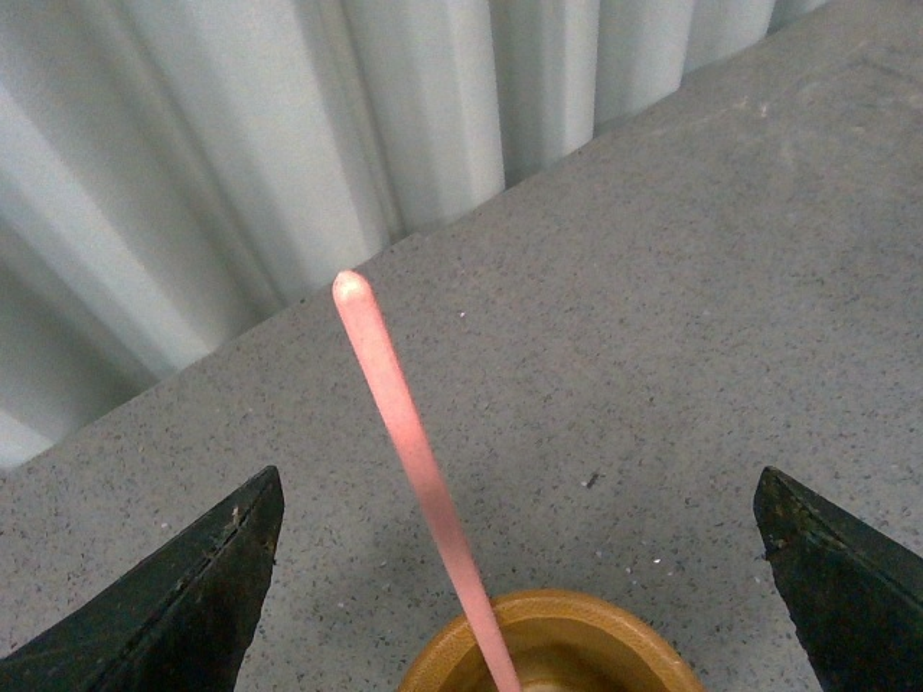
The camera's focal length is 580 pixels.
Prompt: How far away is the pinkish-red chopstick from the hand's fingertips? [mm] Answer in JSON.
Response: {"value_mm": 41}

